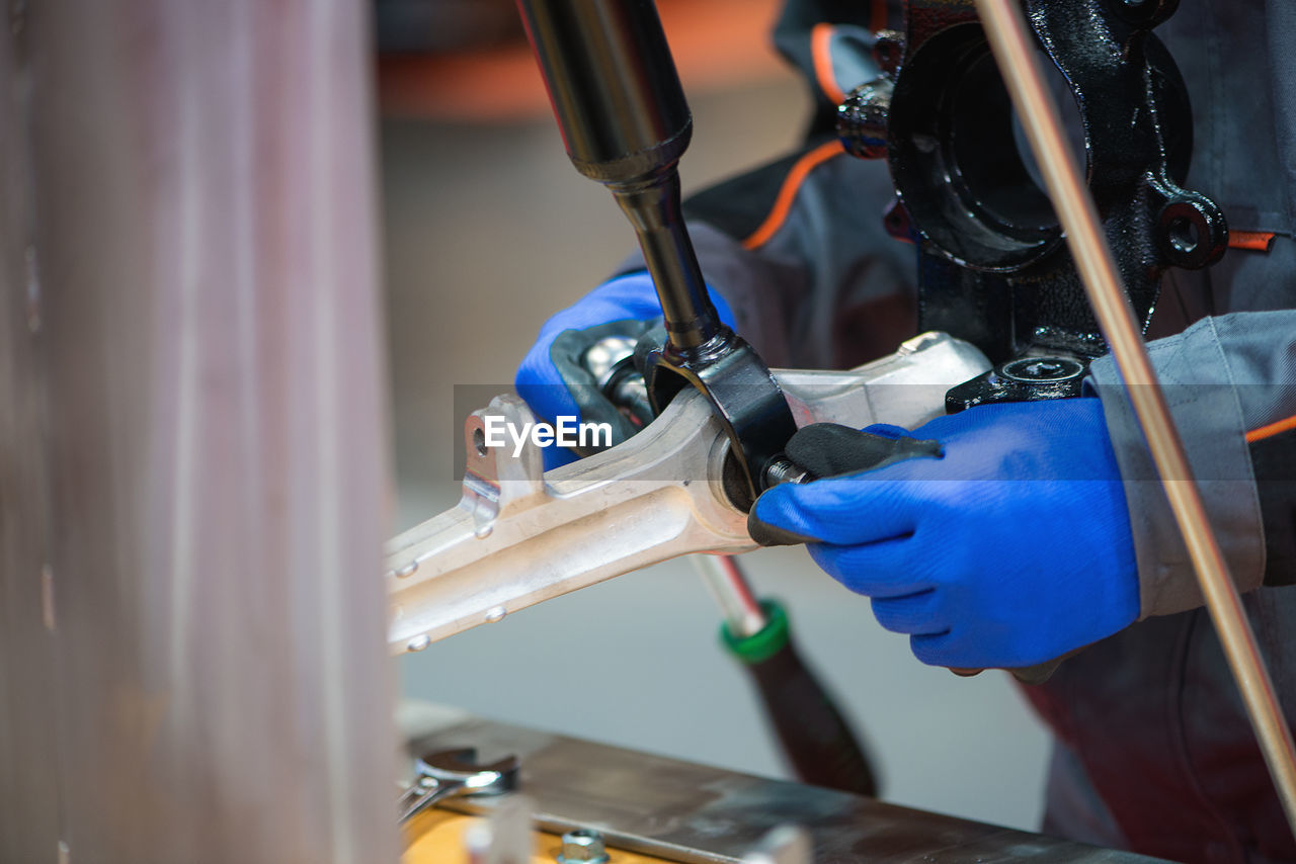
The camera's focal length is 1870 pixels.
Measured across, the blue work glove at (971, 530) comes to 11 centimeters.
